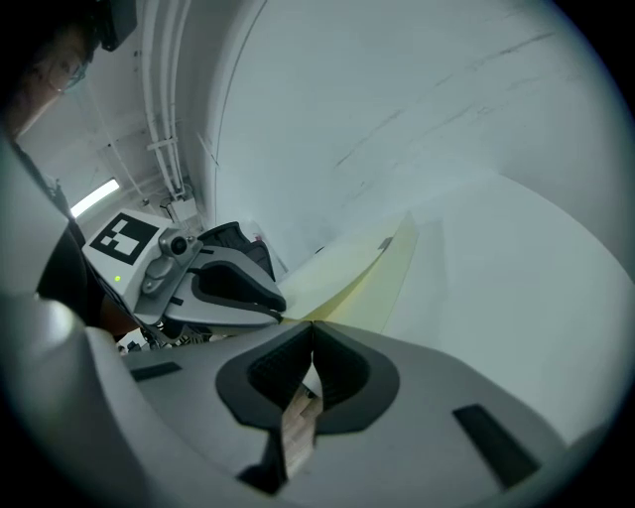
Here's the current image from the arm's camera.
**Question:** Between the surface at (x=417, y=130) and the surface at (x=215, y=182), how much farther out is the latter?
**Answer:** 1.415 m

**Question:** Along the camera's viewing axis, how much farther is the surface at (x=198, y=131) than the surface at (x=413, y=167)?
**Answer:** 0.953 m

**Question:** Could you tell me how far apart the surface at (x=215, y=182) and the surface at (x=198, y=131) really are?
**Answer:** 0.767 m

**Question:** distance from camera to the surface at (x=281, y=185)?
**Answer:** 0.925 m

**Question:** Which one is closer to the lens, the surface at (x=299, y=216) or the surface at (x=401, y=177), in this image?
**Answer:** the surface at (x=401, y=177)

